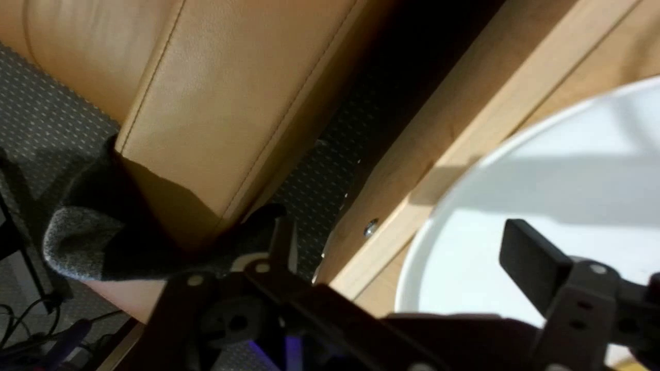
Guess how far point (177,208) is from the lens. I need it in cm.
28.8 centimetres
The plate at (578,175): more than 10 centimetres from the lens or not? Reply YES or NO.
YES
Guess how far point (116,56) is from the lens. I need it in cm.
52.3 centimetres
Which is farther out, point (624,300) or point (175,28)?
Point (175,28)
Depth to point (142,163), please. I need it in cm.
27.8 centimetres
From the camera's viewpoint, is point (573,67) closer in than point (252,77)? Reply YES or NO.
YES
